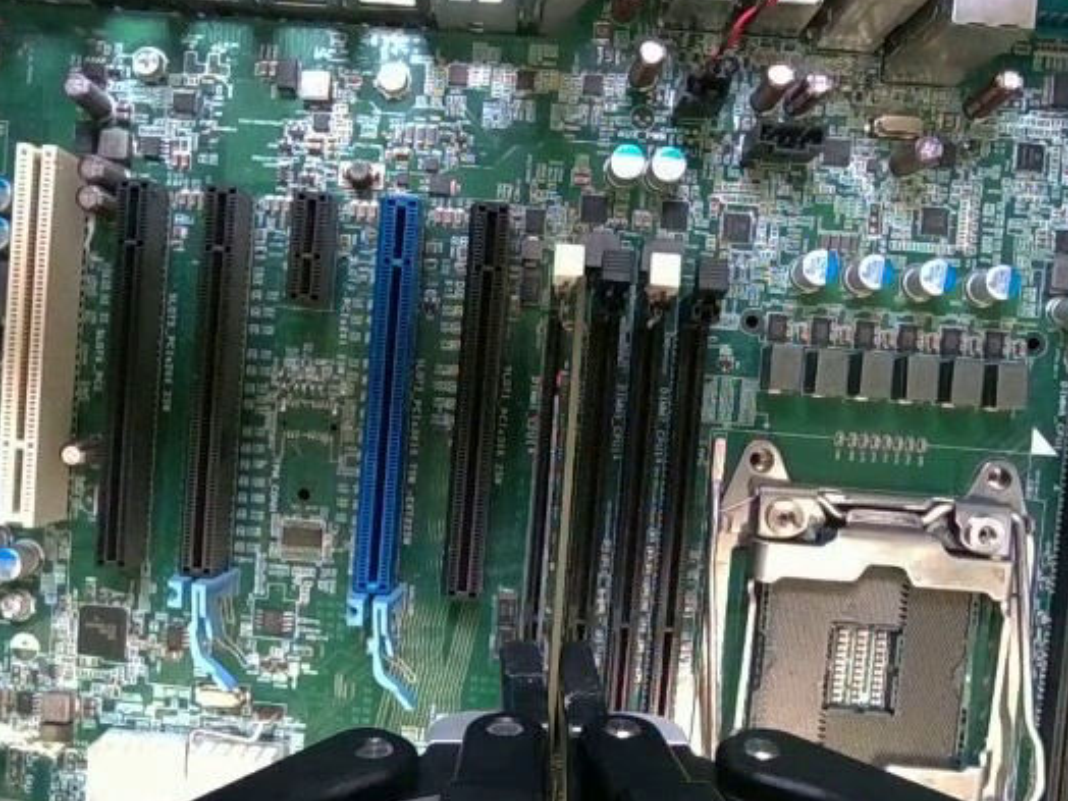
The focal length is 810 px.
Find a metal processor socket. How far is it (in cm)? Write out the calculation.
Position in the image: (869, 645)
Edge pixels: (707, 616), (1030, 641)
Size in pixels = sqrt((1030 - 707)^2 + (641 - 616)^2) = 324 px
True size ≈ 7.6 cm
Distance = focal length * true size / size in pixels = 810 * 7.6 / 324 = 19.0 cm
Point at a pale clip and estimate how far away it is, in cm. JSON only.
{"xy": [571, 259], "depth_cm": 16.8}
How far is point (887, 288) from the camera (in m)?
0.19
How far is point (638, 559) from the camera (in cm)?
18.6
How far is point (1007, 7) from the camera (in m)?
0.15
